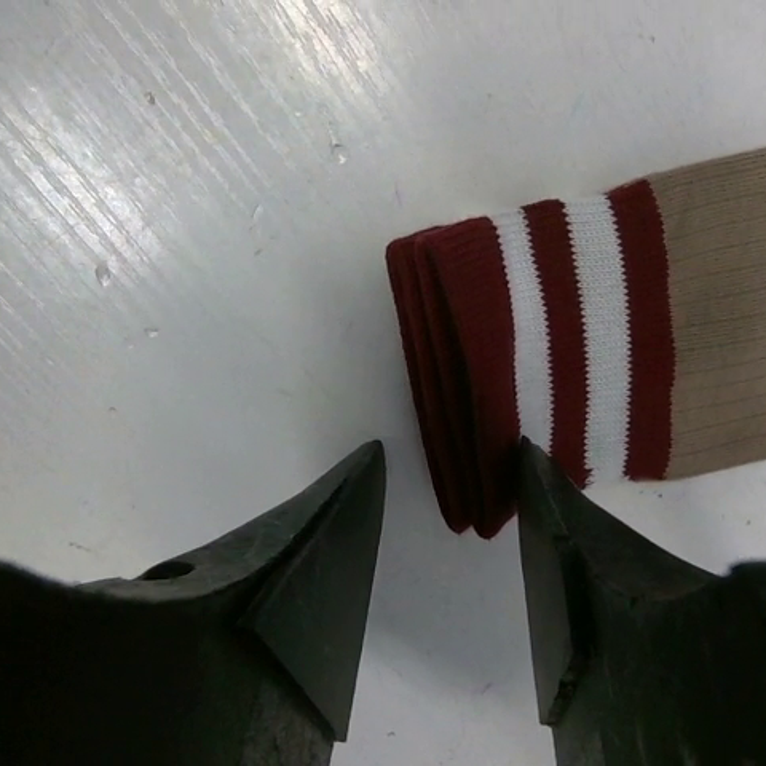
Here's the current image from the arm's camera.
Prompt: If a curtain were drawn across the photo starting from the right edge, would the sock at pixel (762, 304) be hidden before the centre is?
Response: Yes.

Prompt: Relative to the gripper in the camera image, which side does the sock at pixel (762, 304) leave unoccupied, right or left?
Response: Left.

